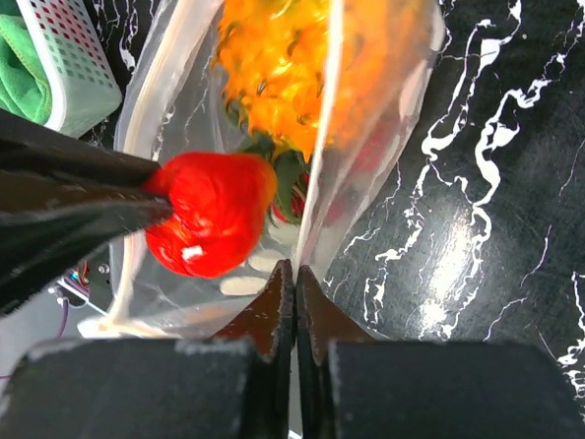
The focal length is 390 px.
**What depth would a depth sensor at the camera report for point (x=573, y=151)?**
Approx. 10.4 inches.

**distance point (x=517, y=36) and point (x=71, y=329)**
Approx. 26.1 inches.

**Which has more distance from the camera: point (x=28, y=109) or point (x=517, y=36)?**
Point (x=28, y=109).

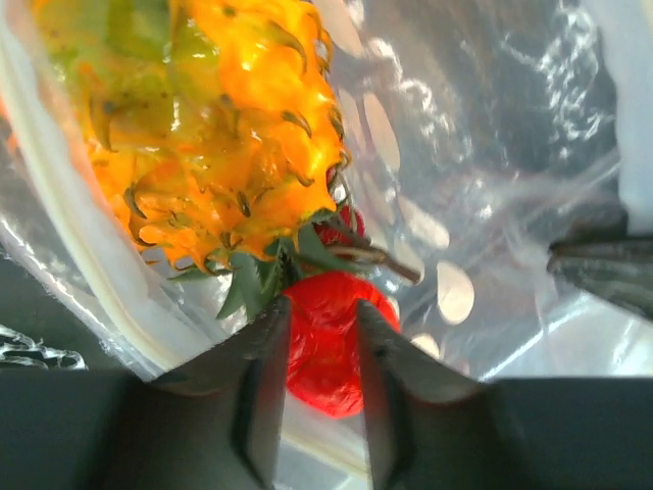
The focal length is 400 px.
**What depth would a depth sensor at the camera report for point (x=516, y=225)?**
Approx. 14.3 inches.

**distance point (x=516, y=225) and point (x=35, y=350)**
Approx. 16.1 inches.

**Which has more distance from the camera: point (x=561, y=162) or point (x=522, y=401)?**
Point (x=561, y=162).

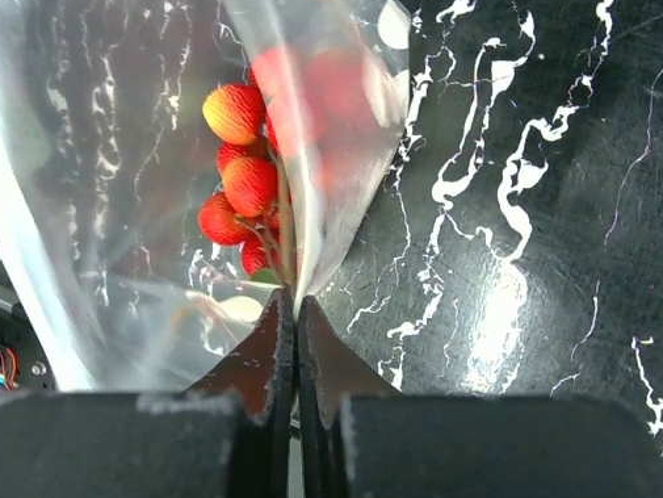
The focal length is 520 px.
**What depth would a depth sensor at the camera report for point (x=587, y=181)?**
Approx. 12.0 inches.

**distance point (x=538, y=273) and point (x=478, y=96)**
Approx. 4.5 inches.

